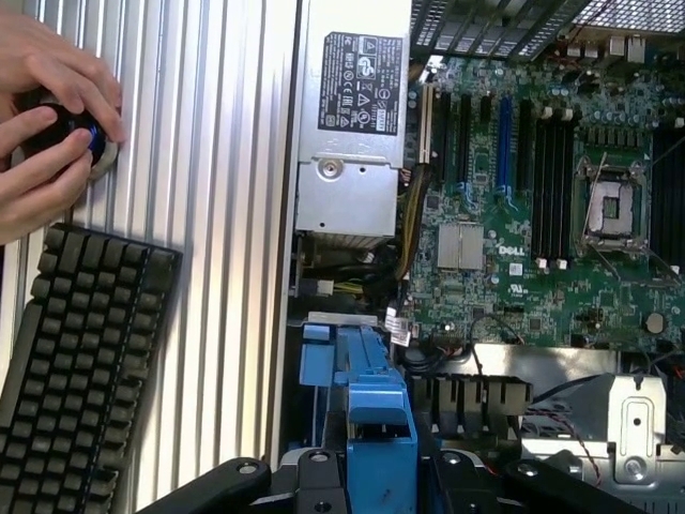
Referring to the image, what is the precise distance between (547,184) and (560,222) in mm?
39

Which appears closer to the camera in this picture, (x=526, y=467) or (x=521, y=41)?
(x=526, y=467)

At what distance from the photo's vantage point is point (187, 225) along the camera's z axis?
42.3 centimetres

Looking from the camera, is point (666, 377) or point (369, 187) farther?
point (666, 377)

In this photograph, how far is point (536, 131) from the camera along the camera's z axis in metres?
0.415

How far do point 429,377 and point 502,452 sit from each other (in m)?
0.080

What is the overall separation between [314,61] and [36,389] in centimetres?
36.5

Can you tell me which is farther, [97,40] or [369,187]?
[97,40]

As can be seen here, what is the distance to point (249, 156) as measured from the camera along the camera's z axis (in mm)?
429

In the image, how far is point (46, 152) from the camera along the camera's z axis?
35.8 centimetres

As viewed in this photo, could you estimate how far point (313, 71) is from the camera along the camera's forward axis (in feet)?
0.858

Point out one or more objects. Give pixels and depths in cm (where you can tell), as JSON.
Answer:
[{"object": "black keyboard", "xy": [74, 363], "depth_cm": 37.8}, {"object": "blue carrier", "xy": [381, 423]}]

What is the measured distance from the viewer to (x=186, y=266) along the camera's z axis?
16.58 inches

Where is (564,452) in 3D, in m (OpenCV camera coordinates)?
(0.154, 0.131, 0.288)

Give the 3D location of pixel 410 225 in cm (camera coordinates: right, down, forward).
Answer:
(5.4, -2.9, 33.2)

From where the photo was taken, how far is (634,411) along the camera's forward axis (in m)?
0.331

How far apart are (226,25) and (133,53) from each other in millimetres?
99

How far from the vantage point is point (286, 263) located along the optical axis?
0.254 m
